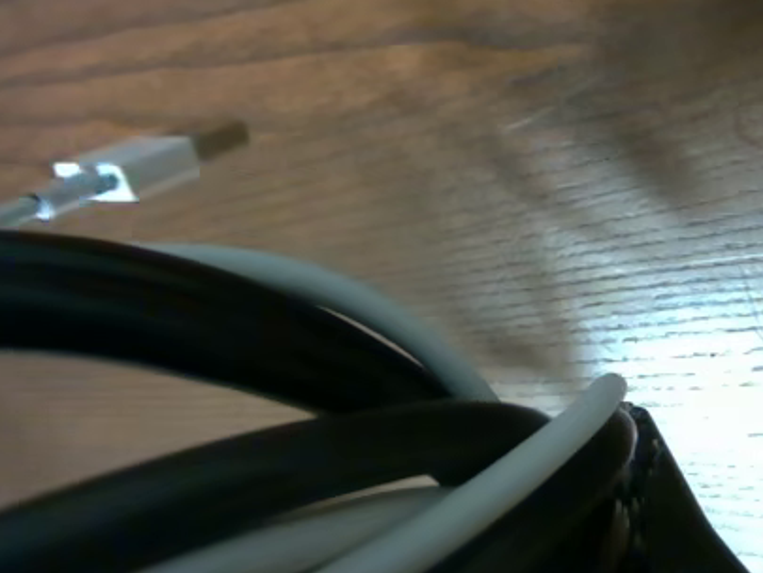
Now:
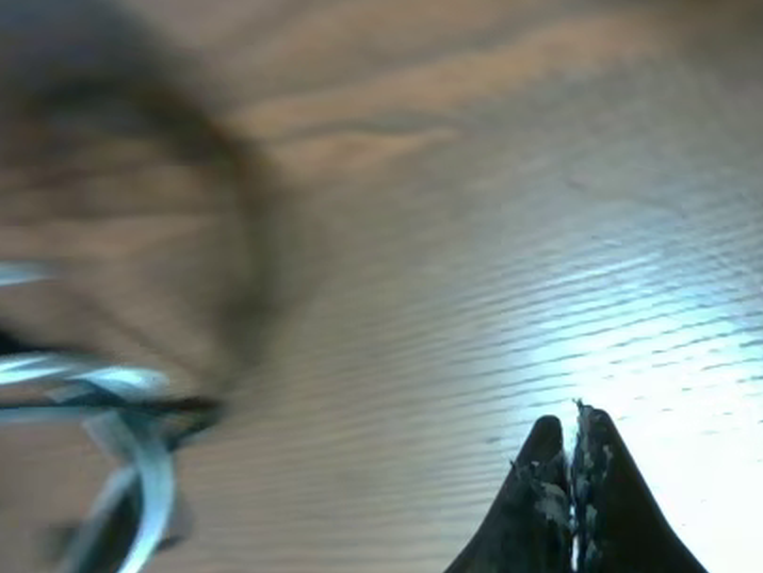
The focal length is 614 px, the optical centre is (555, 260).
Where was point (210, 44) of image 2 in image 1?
out of view
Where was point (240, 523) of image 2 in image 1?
hidden
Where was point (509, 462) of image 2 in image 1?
hidden
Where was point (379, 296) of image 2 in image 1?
[463, 254]
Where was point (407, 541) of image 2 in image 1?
hidden
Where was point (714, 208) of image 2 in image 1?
out of view
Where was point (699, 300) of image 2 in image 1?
out of view
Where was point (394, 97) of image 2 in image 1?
out of view
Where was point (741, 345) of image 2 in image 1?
out of view
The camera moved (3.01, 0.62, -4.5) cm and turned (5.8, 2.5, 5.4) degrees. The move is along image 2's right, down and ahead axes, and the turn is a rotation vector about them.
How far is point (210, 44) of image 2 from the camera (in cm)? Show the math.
Same point in image 1: out of view, so can't triangulate
Depth by eye ≈ 20.8 cm
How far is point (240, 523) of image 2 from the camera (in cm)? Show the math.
Same point in image 1: hidden, so can't triangulate
Depth by eye ≈ 27.4 cm
